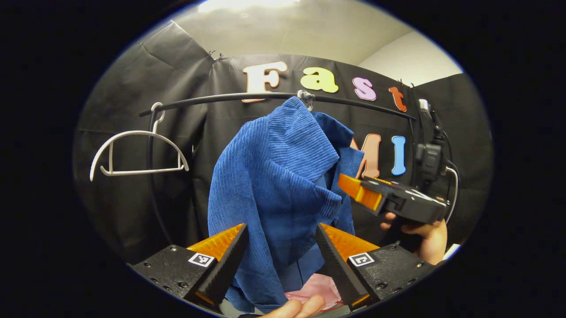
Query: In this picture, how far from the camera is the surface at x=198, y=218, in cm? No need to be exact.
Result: The surface at x=198, y=218 sits 59 centimeters from the camera.
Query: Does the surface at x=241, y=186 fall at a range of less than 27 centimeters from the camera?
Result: Yep
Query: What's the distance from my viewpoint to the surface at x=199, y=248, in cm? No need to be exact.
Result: The surface at x=199, y=248 lies at roughly 7 centimeters from the camera.
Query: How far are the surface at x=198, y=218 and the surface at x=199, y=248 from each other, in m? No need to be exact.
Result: Straight-line distance, the surface at x=198, y=218 to the surface at x=199, y=248: 0.70 meters.
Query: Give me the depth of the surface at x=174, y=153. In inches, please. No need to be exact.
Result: The surface at x=174, y=153 sits 17 inches from the camera.
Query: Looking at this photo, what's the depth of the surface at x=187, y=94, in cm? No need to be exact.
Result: The surface at x=187, y=94 sits 48 centimeters from the camera.
